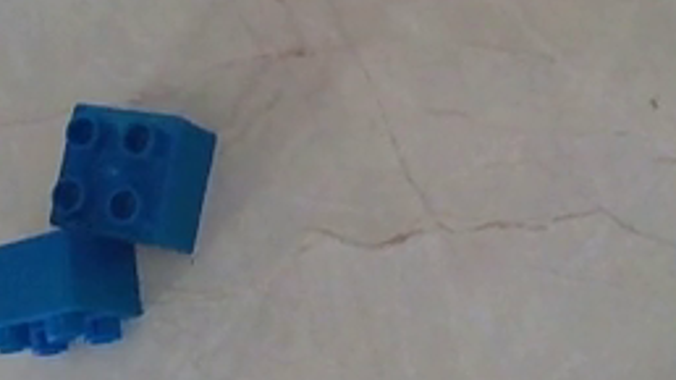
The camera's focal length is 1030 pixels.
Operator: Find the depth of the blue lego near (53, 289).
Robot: 23.8 centimeters
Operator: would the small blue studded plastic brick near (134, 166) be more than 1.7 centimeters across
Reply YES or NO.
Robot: YES
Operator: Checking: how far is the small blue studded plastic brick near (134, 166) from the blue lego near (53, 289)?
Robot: 3.5 centimeters
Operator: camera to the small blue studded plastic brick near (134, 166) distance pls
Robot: 24.9 centimeters
